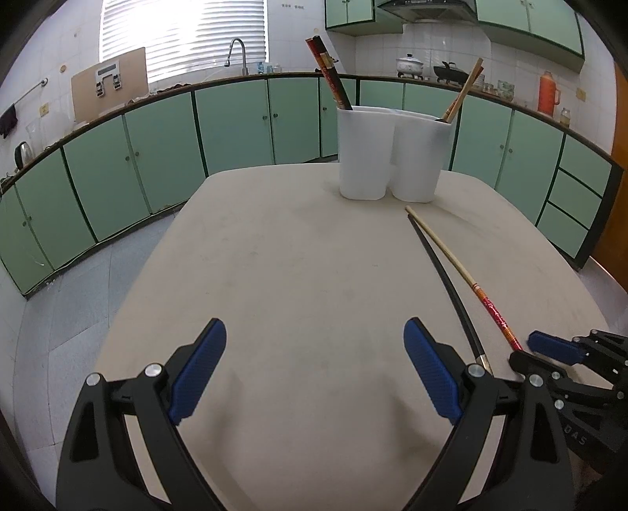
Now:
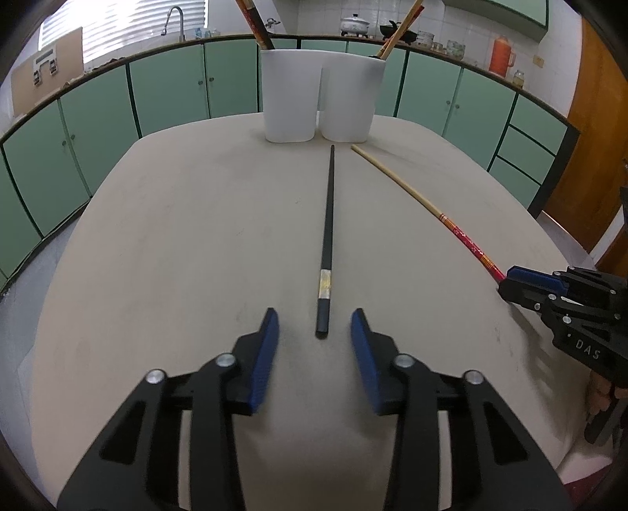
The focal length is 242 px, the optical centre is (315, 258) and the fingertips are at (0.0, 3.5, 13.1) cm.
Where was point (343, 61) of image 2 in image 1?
[413, 124]
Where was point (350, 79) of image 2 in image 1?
[419, 142]
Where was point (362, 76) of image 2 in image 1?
[430, 139]
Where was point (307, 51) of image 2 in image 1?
[381, 112]
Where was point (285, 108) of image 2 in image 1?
[361, 167]
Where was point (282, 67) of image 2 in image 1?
[359, 128]
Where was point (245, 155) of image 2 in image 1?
[323, 209]
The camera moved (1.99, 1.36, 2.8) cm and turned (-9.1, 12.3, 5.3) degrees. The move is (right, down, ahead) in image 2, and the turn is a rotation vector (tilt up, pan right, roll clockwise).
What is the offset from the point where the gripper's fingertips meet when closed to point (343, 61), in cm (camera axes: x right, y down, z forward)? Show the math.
In image 1: (413, 124)
Lens distortion: too large to triangulate
Depth ≈ 20.2 cm
Right of the camera ≈ 3.1 cm
Down from the camera ≈ -22.0 cm
From the fingertips = (right, down, depth) - fingertips = (3.1, -22.0, 20.2) - (0.0, 3.5, 13.1) = (3.1, -25.5, 7.1) cm
Would closing now pinch that exact spot? no
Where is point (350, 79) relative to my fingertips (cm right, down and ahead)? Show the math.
In image 1: (419, 142)
Lens distortion: too large to triangulate
Depth ≈ 22.2 cm
Right of the camera ≈ 4.0 cm
Down from the camera ≈ -20.7 cm
From the fingertips = (right, down, depth) - fingertips = (4.0, -20.7, 22.2) - (0.0, 3.5, 13.1) = (4.0, -24.2, 9.1) cm
Would closing now pinch that exact spot? no
